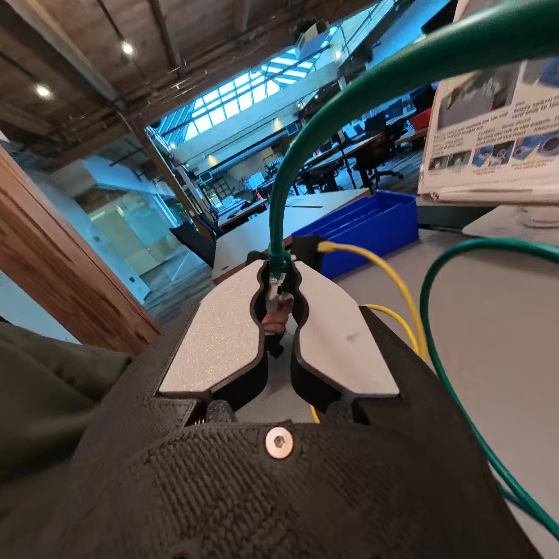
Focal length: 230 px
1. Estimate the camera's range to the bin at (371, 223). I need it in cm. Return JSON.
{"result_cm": 52}
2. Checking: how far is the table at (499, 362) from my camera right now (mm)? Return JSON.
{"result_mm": 257}
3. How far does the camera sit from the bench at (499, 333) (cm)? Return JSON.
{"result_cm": 28}
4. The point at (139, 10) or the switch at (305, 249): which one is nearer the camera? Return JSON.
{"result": "switch at (305, 249)"}
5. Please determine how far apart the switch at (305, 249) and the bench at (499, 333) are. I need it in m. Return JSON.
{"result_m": 0.26}
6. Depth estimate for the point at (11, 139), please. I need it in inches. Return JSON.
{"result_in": 145}
